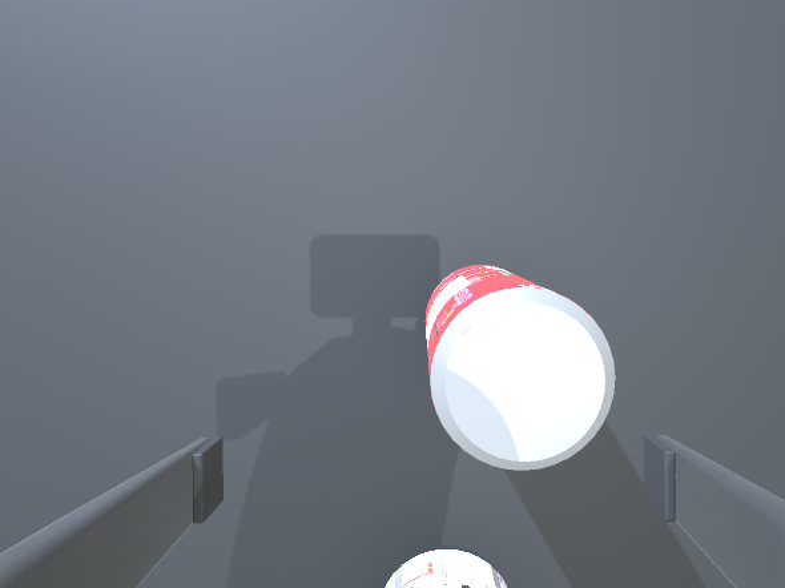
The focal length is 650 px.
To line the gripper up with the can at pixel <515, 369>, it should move 2 cm right and 2 cm up.
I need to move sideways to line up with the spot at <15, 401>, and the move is 20 cm left.
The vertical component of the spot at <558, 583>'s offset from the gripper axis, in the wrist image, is 11 cm down.
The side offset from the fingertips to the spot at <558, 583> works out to 6 cm right.
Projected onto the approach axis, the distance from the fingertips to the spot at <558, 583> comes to 16 cm.
